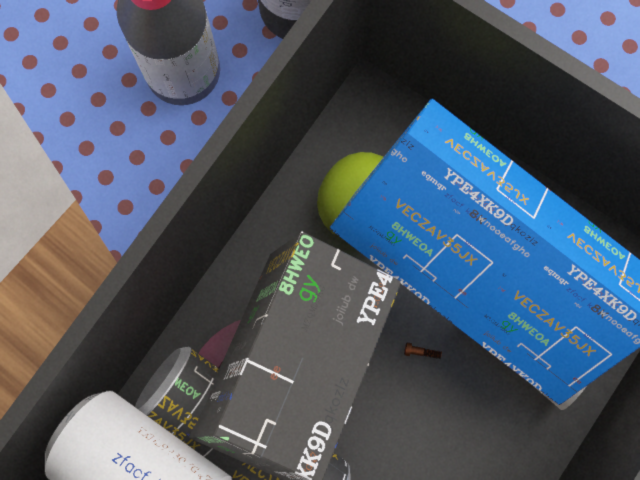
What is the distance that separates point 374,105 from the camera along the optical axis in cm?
75.6

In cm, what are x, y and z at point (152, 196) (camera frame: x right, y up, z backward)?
(-12.0, 3.1, -74.6)

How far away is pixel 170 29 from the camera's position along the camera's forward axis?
64.5 centimetres

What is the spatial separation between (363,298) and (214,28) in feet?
0.942

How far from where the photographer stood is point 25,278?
0.736m

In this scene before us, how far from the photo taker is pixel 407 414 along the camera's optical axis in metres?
0.711

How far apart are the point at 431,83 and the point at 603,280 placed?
0.726 feet

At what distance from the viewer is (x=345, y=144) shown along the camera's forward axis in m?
0.750

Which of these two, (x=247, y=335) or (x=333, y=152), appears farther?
(x=333, y=152)

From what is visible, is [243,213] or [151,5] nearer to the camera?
[151,5]

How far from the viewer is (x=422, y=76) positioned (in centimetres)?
72.3

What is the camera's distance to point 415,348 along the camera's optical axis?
2.338ft

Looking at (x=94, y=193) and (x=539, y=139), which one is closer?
(x=539, y=139)

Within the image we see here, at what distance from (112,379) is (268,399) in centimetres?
16.0

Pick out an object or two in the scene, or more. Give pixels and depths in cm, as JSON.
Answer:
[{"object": "box", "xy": [497, 255], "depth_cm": 57.9}]

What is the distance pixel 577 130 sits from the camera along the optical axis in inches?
25.32

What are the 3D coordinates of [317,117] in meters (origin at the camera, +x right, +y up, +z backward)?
(-0.002, 0.089, -0.753)

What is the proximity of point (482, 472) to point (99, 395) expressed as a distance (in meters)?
0.270
